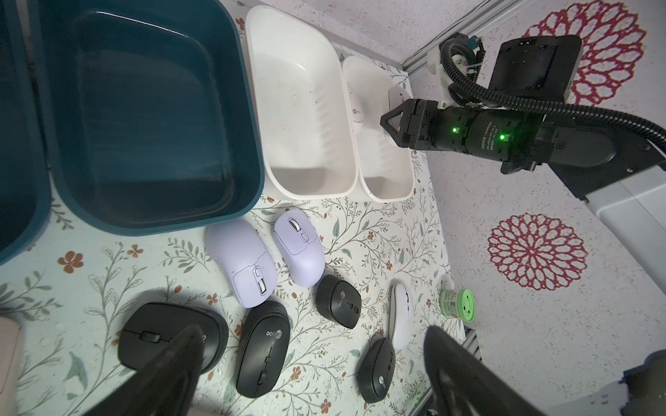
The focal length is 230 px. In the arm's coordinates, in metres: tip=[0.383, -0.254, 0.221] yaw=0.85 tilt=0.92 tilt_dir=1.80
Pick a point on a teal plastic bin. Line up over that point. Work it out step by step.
Teal plastic bin: at (151, 118)
Going straight down, the gripper lands at: (200, 291)
Offset right in the picture ≈ -0.070 m
Offset up in the picture ≈ 0.182 m
Picture right, in the arm's axes = (cos(yaw), sin(yaw)) = (cos(0.85), sin(0.85)) = (0.660, 0.751)
Picture up, in the arm's axes = (-sin(yaw), cos(yaw)) = (-0.751, 0.660)
Move = offset right × picture right + offset up × picture up = -0.070 × (0.660, 0.751) + 0.182 × (-0.751, 0.660) = (-0.183, 0.068) m
Goal = tip + move = (0.383, -0.254) + (-0.183, 0.068) = (0.200, -0.186) m
Length of the move = √((-0.183)² + 0.068²) = 0.195 m
Already lined up (within 0.02 m)? 0.195 ≥ 0.02, so no
